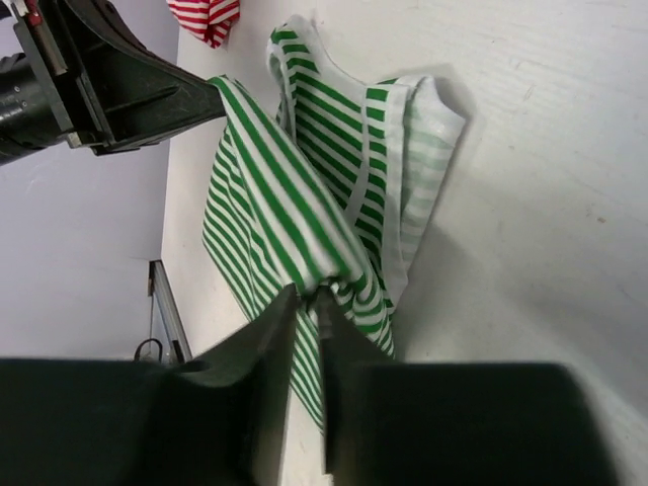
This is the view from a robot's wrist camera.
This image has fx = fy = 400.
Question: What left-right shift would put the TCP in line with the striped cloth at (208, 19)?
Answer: About 0.113 m to the left, I think.

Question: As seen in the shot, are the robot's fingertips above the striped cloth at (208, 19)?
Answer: No.

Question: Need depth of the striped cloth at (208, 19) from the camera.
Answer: It's 0.396 m away.

